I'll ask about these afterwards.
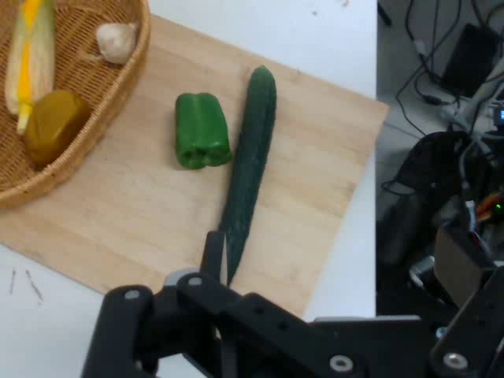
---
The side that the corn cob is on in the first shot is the left.
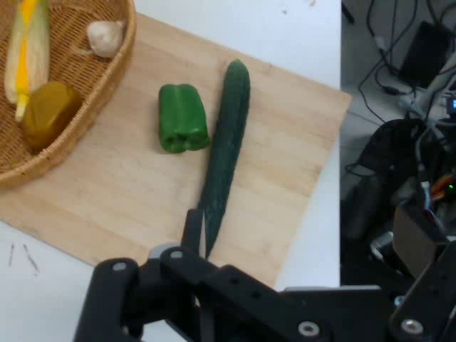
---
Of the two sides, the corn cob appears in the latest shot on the left.
